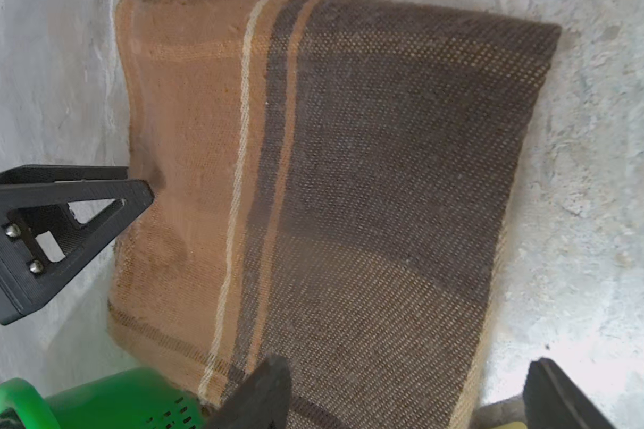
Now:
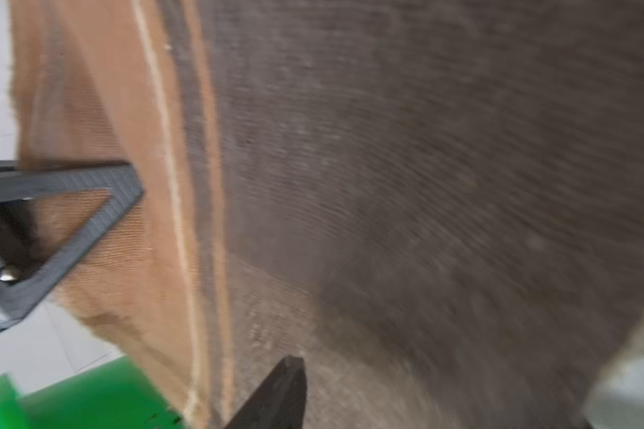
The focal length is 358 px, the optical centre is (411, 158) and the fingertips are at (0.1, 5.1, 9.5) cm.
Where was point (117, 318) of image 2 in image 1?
[135, 320]
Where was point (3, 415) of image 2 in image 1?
[27, 407]
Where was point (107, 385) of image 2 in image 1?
[109, 393]
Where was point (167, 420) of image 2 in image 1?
[163, 423]
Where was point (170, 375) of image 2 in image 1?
[185, 359]
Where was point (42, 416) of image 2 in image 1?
[60, 410]
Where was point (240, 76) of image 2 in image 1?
[316, 119]
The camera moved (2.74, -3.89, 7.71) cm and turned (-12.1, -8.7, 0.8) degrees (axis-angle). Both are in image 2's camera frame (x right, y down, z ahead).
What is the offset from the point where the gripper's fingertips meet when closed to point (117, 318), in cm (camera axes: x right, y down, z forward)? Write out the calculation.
In image 1: (135, 320)
Lens distortion: small
Corrected for the turn = (135, 320) rotated by (12.1, 8.7, -0.8) degrees = (229, 228)
Parallax in x = 229 - 117 = 112 px
Pixels from centre = 229 - 411 = -182 px
Depth = (focal length × move right - pixels from centre × move ahead) / parallax = (358 × 2.74 - (-182) × 7.71) / 112 = (980.92 - (-1403.22)) / 112 = 2384.14 / 112 = 21.3 cm
Right of the camera ≈ -17.5 cm
Down from the camera ≈ 8.8 cm
From the fingertips = (right, down, depth) - fingertips = (-17.5, 8.8, 21.3) - (0.1, 5.1, 9.5) = (-17.6, 3.7, 11.8) cm
If I closed now, would that point be between the fingertips? no
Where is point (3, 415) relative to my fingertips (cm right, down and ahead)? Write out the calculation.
In image 1: (27, 407)
Lens distortion: small
Corrected for the turn = (27, 407) rotated by (12.1, 8.7, -0.8) degrees = (161, 290)
Parallax in x = 161 - 3 = 158 px
Pixels from centre = 161 - 411 = -250 px
Depth = (focal length × move right - pixels from centre × move ahead) / parallax = (358 × 2.74 - (-250) × 7.71) / 158 = (980.92 - (-1927.5)) / 158 = 2908.42 / 158 = 18.4 cm
Right of the camera ≈ -21.1 cm
Down from the camera ≈ 12.4 cm
From the fingertips = (right, down, depth) - fingertips = (-21.1, 12.4, 18.4) - (0.1, 5.1, 9.5) = (-21.2, 7.3, 8.9) cm
If I closed now, would that point be between the fingertips? no
